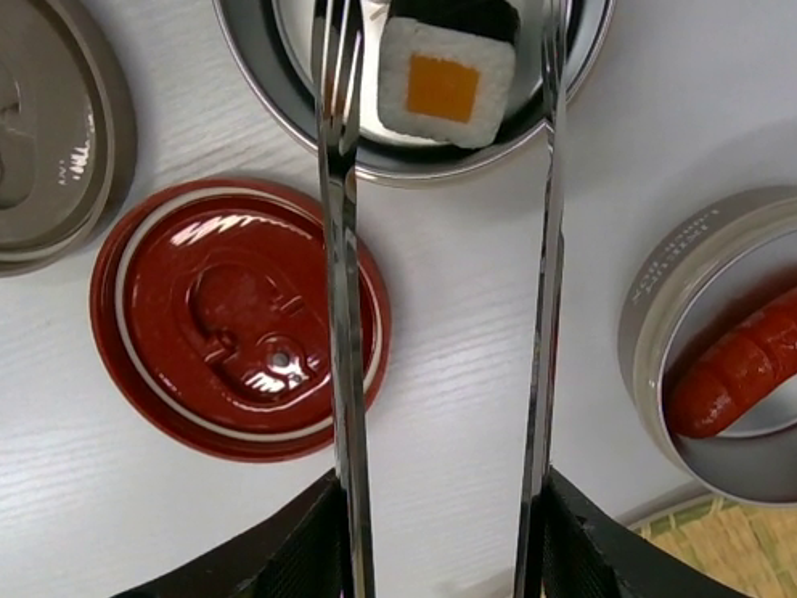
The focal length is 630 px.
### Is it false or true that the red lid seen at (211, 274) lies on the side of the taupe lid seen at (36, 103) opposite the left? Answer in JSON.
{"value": "true"}

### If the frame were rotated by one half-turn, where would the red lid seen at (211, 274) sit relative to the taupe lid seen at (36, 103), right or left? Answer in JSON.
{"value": "left"}

